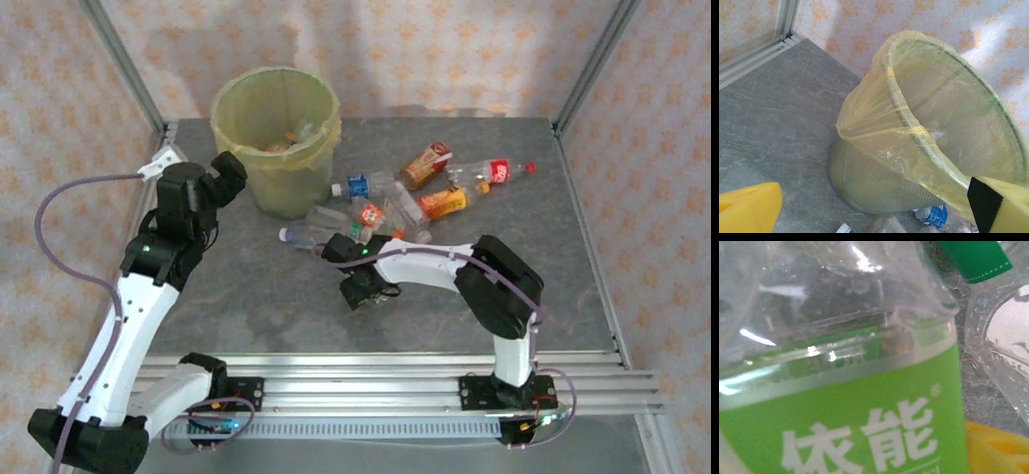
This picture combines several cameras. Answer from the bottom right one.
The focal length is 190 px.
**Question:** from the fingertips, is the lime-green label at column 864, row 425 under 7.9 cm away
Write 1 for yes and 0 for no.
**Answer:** 1

